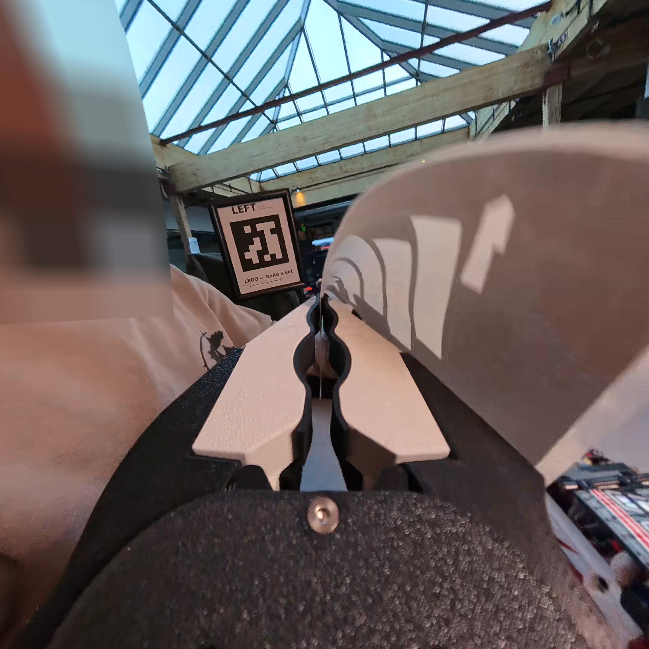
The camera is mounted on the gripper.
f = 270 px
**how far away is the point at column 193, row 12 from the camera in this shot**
approximately 4360 mm

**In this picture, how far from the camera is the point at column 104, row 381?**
approximately 255 mm

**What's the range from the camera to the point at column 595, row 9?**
approximately 3276 mm

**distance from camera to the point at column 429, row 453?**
approximately 64 mm

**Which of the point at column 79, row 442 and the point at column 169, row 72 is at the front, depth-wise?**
the point at column 79, row 442

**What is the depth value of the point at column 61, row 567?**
approximately 183 mm

